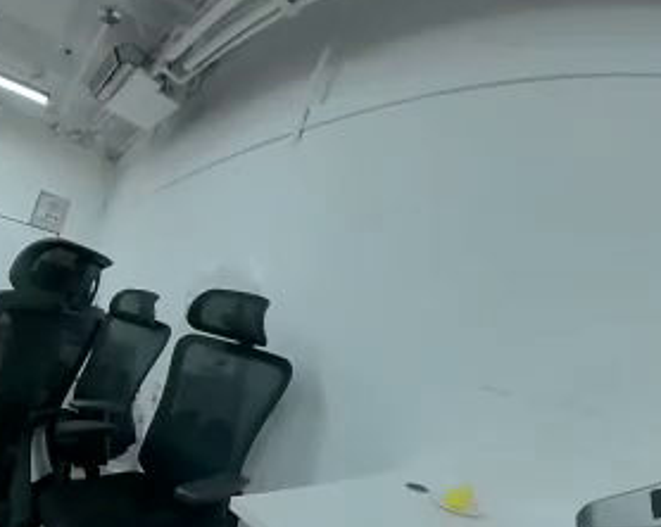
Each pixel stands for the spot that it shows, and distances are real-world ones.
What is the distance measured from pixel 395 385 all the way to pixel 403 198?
2.338 ft

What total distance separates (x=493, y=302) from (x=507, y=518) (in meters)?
0.617

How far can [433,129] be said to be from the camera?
1.439 meters

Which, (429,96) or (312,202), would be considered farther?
(312,202)

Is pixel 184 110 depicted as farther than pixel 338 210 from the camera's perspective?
Yes

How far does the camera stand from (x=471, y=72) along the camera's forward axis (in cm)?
144.0

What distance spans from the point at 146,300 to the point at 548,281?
5.963 feet

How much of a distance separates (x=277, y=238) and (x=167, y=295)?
1198mm

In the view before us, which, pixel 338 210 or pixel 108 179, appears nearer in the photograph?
pixel 338 210

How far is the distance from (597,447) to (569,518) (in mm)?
202

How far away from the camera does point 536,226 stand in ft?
3.299

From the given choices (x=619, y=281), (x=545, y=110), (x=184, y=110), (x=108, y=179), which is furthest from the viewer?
(x=108, y=179)

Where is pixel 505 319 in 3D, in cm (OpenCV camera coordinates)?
(50.0, 14.1, 95.5)

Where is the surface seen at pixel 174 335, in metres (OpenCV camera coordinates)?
(-0.915, 0.381, 2.039)

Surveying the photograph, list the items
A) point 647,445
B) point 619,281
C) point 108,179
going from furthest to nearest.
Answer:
1. point 108,179
2. point 619,281
3. point 647,445

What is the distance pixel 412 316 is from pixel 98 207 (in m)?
5.461

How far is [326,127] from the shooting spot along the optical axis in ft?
6.339

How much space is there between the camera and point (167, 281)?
104.11 inches

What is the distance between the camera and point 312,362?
138.8 cm

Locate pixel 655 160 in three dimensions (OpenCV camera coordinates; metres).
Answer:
(0.908, -0.377, 0.842)

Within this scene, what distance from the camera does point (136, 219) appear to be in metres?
3.763

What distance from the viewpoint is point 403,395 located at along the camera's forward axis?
107.2 cm

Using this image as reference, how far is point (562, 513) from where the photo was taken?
0.626m
